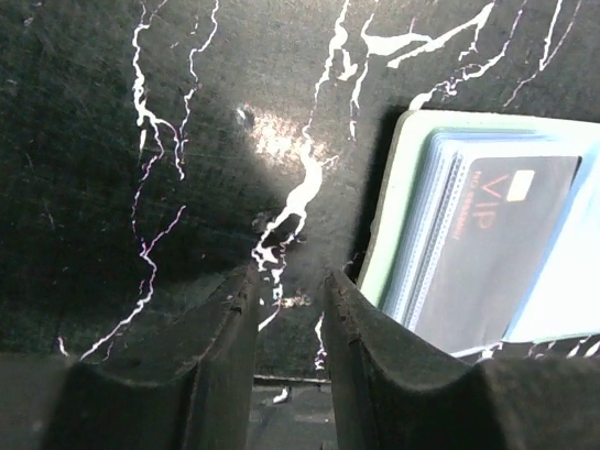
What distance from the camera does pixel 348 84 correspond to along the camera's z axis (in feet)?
0.456

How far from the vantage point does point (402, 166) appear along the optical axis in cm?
15.1

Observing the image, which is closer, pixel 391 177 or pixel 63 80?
pixel 63 80

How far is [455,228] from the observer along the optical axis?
15.7 centimetres

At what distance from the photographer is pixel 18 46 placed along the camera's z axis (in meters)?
0.107

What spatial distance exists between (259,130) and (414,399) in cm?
10.5

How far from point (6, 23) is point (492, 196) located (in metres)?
0.144

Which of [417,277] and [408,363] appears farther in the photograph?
[417,277]

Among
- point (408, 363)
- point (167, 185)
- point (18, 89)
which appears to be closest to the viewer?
point (408, 363)

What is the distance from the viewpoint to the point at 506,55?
152mm

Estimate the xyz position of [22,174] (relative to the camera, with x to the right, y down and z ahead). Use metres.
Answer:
(-0.072, -0.013, 0.121)

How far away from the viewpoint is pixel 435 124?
150 millimetres

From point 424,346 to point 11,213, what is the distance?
11.0 centimetres

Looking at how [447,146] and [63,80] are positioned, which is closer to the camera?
[63,80]

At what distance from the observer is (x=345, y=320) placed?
0.321ft

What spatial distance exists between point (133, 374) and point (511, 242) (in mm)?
144

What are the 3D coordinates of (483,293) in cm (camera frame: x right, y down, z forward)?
(6.9, 2.6, 17.9)

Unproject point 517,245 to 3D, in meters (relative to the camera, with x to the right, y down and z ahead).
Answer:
(0.079, 0.008, 0.173)

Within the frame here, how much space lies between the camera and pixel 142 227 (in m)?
0.139

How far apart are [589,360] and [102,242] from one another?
0.130m

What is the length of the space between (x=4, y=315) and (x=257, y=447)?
12.2 centimetres

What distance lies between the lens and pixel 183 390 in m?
0.057

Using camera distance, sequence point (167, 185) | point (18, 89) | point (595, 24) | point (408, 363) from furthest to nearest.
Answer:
point (595, 24) > point (167, 185) > point (18, 89) > point (408, 363)
